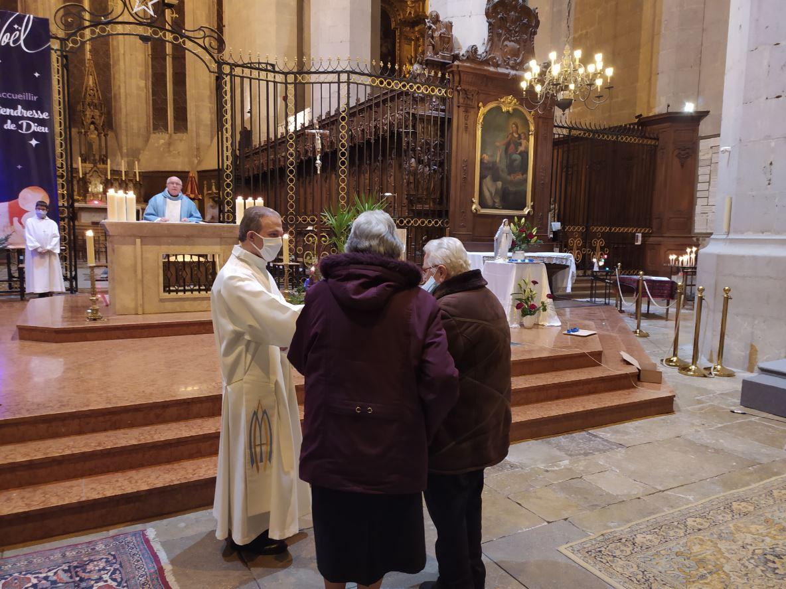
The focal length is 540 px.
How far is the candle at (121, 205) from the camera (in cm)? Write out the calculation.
Edges: (120, 190), (121, 221)
Physical size ≈ 35.5 cm
Size in the image = √((121 − 120)² + (221 − 190)²) = 31 px
Distance = focal length × physical size ÷ size in the image = 540 × 35.5 ÷ 31 = 618.4 cm
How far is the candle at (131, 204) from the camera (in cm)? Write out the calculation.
Edges: (130, 191), (131, 221)
Physical size ≈ 35.5 cm
Size in the image = √((131 − 130)² + (221 − 191)²) = 30 px
Distance = focal length × physical size ÷ size in the image = 540 × 35.5 ÷ 30 = 639.0 cm
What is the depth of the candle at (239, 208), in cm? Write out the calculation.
Edges: (238, 195), (239, 223)
Physical size ≈ 32.9 cm
Size in the image = √((239 − 238)² + (223 − 195)²) = 28 px
Distance = focal length × physical size ÷ size in the image = 540 × 32.9 ÷ 28 = 634.5 cm
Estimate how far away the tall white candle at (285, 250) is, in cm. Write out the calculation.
Edges: (285, 233), (286, 263)
Physical size ≈ 30.9 cm
Size in the image = √((286 − 285)² + (263 − 233)²) = 30 px
Distance = focal length × physical size ÷ size in the image = 540 × 30.9 ÷ 30 = 556.2 cm
